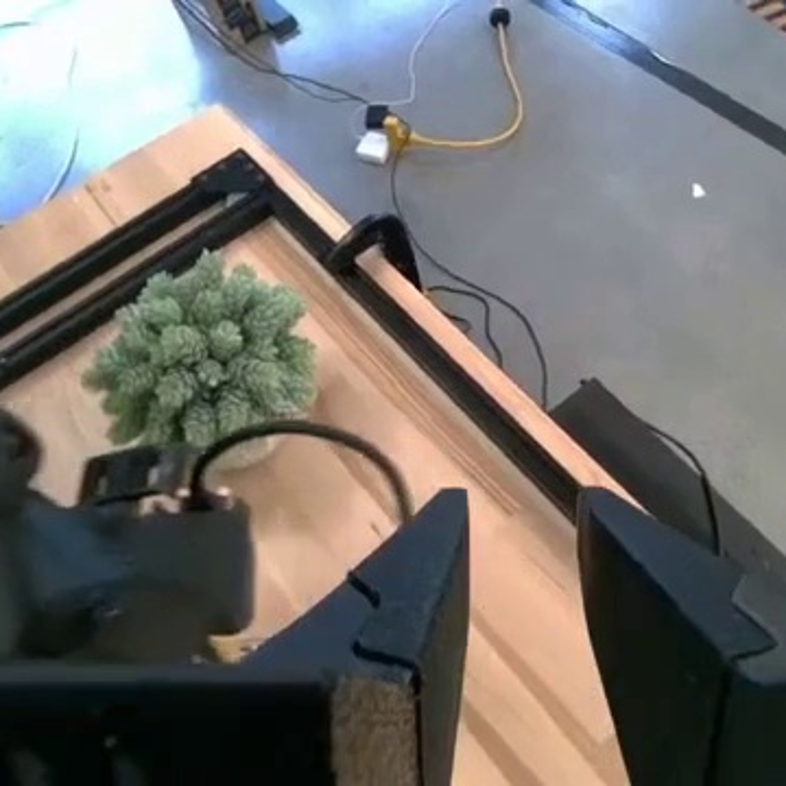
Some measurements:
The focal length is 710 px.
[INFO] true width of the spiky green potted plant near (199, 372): 14.2 cm
